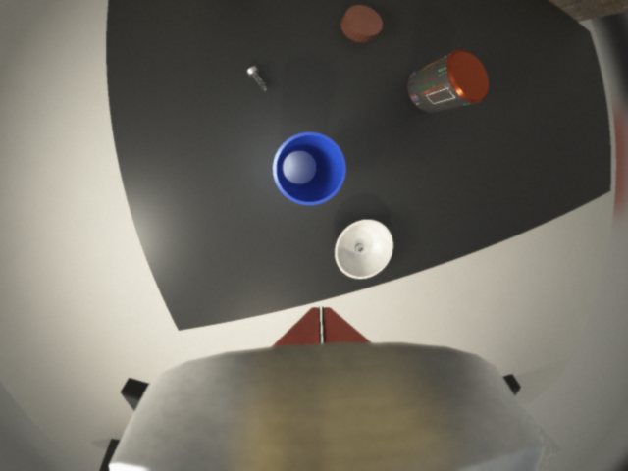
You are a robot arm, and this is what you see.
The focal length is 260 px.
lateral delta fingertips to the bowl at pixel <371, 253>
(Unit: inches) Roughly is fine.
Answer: Estimate: 3 inches to the right.
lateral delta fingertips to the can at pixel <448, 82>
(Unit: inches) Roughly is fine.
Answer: Estimate: 6 inches to the right.
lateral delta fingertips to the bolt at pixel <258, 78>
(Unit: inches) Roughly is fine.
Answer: Estimate: 3 inches to the left.
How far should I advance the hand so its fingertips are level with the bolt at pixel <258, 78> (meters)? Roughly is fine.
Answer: Close to 0.27 meters.
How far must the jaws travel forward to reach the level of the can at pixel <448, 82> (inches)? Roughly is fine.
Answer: It's 8 inches.
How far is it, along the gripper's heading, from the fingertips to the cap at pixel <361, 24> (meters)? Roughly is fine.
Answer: The cap at pixel <361, 24>: 0.28 meters.
